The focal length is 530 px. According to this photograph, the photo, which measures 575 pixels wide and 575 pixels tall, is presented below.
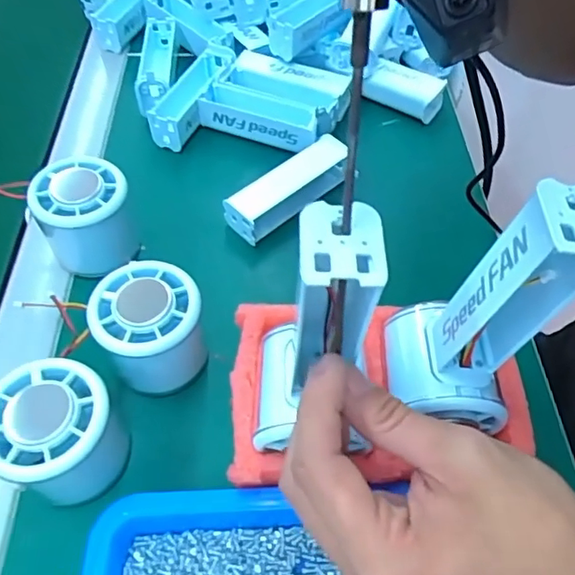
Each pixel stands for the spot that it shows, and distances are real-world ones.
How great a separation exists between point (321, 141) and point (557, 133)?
0.764ft

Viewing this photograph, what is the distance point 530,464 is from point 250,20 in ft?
1.49

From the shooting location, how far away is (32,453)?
9.09 inches

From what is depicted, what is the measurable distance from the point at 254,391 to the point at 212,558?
8.0 centimetres

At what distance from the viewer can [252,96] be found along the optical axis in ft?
1.38

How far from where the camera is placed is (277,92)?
427 mm

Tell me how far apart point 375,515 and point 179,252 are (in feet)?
0.95

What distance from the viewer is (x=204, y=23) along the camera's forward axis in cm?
48.7

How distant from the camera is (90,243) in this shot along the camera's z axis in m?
0.36

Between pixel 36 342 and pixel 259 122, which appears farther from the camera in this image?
pixel 259 122

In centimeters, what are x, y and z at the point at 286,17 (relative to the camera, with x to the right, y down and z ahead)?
(-0.1, -22.0, 43.2)

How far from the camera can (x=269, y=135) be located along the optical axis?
0.42 meters

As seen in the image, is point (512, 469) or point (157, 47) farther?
point (157, 47)

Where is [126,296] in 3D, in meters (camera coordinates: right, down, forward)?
(-0.085, 0.005, 0.278)

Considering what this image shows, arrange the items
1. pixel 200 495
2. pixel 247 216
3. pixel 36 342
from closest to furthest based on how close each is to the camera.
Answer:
pixel 200 495 < pixel 36 342 < pixel 247 216

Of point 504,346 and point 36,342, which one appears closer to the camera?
point 504,346

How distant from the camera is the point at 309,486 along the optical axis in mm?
168

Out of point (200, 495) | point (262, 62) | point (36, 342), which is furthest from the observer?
point (262, 62)

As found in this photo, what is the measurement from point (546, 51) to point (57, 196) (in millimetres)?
294

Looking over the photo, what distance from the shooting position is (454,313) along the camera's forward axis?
9.18 inches

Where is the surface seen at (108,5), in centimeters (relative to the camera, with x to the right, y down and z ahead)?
(-17.5, -27.6, 51.8)

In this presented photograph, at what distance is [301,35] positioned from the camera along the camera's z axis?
17.12 inches

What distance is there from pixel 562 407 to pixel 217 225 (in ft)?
0.92
